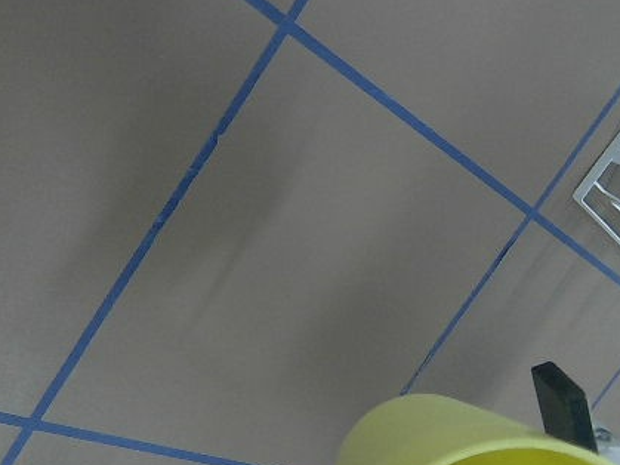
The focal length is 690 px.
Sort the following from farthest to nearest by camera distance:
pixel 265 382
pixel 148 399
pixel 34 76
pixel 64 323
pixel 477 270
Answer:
pixel 477 270, pixel 265 382, pixel 148 399, pixel 64 323, pixel 34 76

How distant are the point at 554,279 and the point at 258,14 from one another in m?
0.531

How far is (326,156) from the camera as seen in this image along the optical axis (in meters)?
0.609

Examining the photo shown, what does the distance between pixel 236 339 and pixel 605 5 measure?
496mm

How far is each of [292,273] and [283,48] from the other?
213mm

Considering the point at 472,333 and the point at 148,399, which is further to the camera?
the point at 472,333

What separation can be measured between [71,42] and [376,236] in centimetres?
34.1

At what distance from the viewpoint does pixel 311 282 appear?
2.187 feet

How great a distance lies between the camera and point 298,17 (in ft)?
1.763

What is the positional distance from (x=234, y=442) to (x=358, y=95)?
0.374m

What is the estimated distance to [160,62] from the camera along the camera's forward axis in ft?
1.640

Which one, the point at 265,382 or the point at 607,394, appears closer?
the point at 265,382

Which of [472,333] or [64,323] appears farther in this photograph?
[472,333]

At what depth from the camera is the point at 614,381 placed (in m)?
1.056

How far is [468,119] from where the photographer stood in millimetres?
673

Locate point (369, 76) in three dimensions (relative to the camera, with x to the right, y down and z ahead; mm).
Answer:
(51, -135, 594)

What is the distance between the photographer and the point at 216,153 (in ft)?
1.821

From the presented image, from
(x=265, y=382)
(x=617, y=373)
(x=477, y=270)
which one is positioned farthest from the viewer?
(x=617, y=373)

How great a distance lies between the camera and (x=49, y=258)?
52.4 cm

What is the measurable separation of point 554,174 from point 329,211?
0.291m

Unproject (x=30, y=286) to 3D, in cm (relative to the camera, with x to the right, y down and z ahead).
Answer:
(-21.5, 4.2, 52.6)

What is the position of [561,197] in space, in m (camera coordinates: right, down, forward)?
(0.288, -0.040, 0.796)

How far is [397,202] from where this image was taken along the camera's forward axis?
67.4 centimetres
